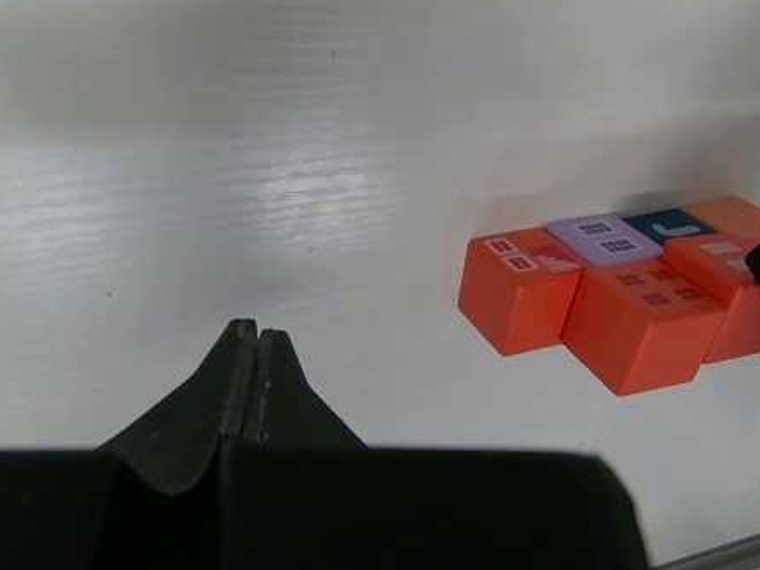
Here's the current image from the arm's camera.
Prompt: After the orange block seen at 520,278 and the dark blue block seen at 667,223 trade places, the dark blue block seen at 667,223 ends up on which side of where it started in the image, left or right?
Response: left

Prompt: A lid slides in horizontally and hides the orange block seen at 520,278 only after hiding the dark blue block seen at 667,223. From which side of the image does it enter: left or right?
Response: right

